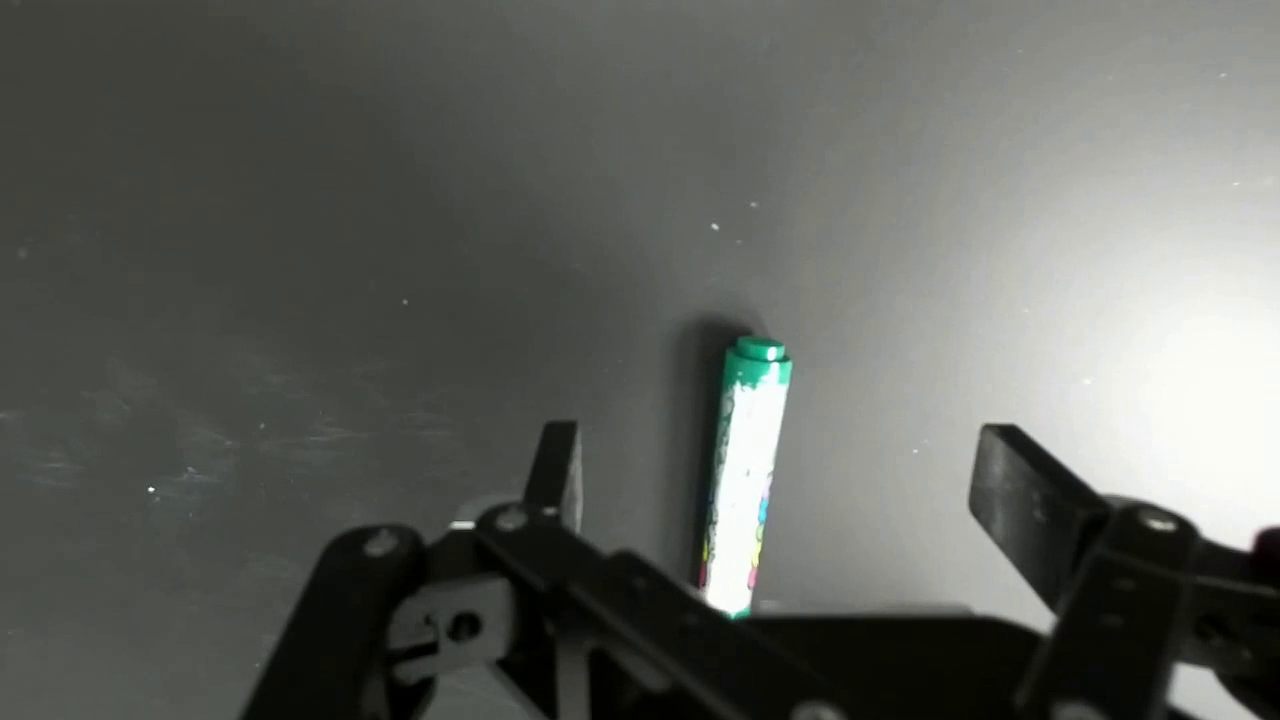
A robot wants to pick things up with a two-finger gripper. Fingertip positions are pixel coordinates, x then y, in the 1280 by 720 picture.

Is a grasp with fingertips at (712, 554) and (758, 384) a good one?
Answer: No

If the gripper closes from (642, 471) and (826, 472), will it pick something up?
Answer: Yes

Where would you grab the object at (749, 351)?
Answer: [[675, 457], [799, 469]]

